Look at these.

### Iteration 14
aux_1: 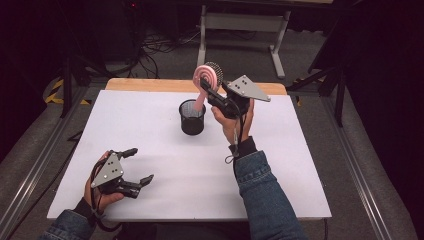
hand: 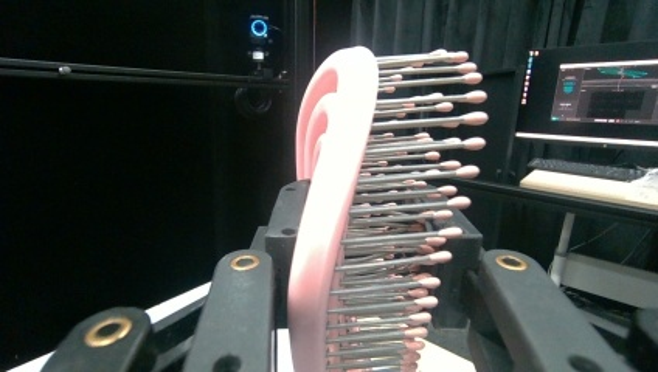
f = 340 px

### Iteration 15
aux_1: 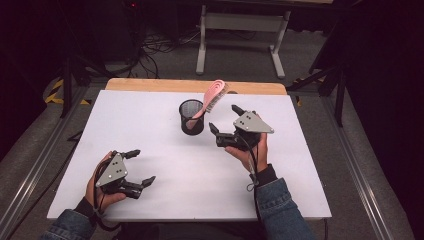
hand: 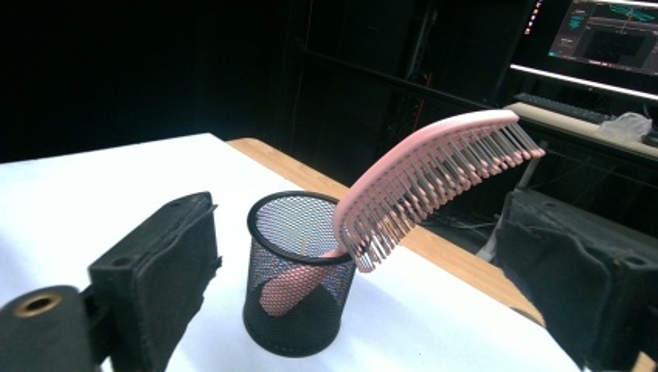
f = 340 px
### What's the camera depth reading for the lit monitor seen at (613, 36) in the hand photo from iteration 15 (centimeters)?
It's roughly 116.3 cm from the lens.

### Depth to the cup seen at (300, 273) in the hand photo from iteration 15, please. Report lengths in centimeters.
21.7 cm or so.

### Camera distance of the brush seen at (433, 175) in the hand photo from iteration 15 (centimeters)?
The depth is 16.3 cm.

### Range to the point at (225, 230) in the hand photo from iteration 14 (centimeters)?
It's roughly 138.0 cm from the lens.

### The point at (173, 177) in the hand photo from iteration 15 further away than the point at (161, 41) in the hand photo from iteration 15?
No

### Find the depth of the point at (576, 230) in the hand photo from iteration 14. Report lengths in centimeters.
Its depth is about 149.1 cm.

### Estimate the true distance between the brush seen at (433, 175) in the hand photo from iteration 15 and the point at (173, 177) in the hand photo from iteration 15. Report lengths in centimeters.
The distance is about 38.4 cm.

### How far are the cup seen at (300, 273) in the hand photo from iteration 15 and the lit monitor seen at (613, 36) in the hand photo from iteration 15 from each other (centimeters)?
I get 149.8 cm.

